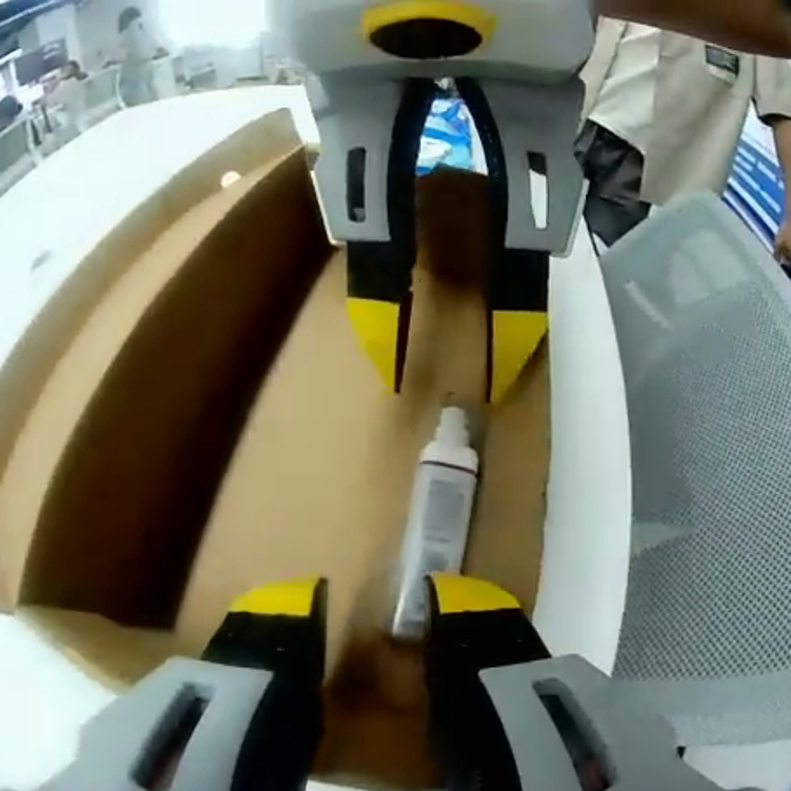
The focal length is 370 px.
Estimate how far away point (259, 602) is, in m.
0.084
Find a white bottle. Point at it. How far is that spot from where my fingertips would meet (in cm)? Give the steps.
Where the fingertips would meet: pixel (369, 555), depth ≈ 12.4 cm
White bottle: pixel (442, 496), depth ≈ 15.4 cm
Forward = object depth − fingertip depth = 15.4 − 12.4 = 3.0 cm
Right of the fingertips ≈ 3.1 cm
Down from the fingertips ≈ -1.5 cm
Straight-line distance = √(forward² + right² + down²) = √(3.0² + 3.1² + (-1.5)²) = 4.6 cm
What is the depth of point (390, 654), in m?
0.143
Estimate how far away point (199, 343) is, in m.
0.157
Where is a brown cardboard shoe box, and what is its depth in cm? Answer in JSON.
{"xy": [199, 442], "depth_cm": 17.0}
